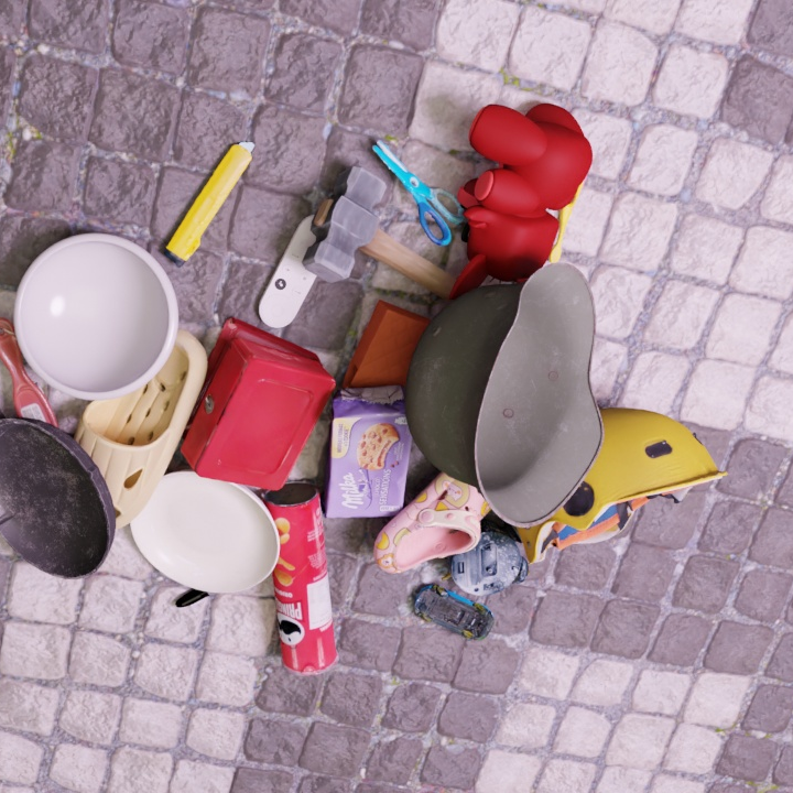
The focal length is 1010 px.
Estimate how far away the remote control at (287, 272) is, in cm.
113.1
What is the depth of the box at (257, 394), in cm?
112.8
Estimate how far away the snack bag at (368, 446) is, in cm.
116.1
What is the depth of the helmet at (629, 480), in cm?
114.2
